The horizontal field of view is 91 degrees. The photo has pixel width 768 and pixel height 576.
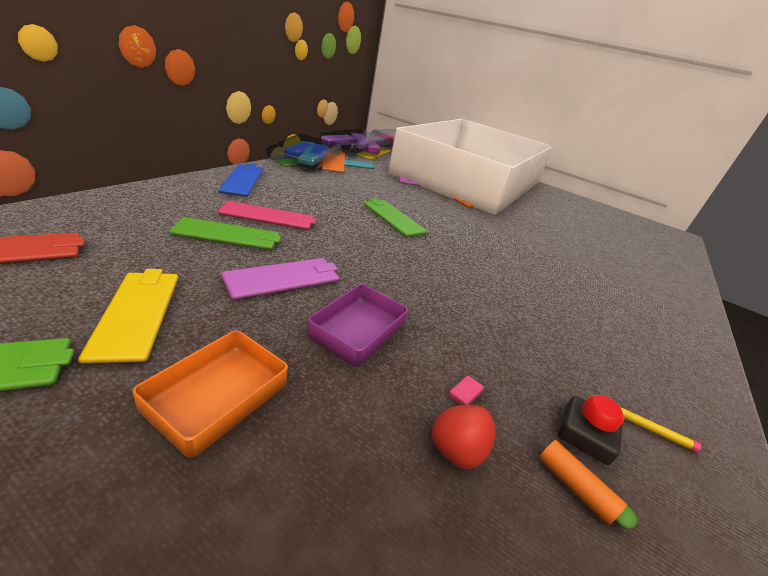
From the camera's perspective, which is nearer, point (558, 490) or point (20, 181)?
point (558, 490)

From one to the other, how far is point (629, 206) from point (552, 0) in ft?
2.702

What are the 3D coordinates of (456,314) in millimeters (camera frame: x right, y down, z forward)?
(132, 48, 693)

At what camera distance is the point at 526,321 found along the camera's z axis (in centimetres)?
71.7

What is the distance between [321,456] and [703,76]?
166.4 centimetres

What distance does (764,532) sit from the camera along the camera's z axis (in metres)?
0.446

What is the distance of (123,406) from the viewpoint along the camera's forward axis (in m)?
0.426

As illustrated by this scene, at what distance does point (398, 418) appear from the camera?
1.582 feet

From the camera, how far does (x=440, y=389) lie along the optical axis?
53.6 cm

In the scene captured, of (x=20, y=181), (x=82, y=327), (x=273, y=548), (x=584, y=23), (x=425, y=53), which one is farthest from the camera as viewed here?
(x=425, y=53)

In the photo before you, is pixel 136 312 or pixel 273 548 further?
pixel 136 312

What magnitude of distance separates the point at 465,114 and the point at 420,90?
25.3cm

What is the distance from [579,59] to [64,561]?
183.5 cm

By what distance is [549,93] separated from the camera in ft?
4.954

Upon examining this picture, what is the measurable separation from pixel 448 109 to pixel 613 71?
0.652 meters

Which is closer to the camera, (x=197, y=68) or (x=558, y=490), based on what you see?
(x=558, y=490)

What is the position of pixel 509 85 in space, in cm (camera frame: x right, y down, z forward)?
(52.1, -84.1, 157.5)

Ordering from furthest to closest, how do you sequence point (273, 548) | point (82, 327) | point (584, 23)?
1. point (584, 23)
2. point (82, 327)
3. point (273, 548)

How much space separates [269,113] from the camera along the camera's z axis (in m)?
1.508

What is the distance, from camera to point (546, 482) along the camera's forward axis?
447 mm

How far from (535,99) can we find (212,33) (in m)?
1.210

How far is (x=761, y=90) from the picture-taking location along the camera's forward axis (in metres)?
1.202

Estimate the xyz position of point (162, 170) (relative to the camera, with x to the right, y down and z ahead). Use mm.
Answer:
(-736, -391, 1261)
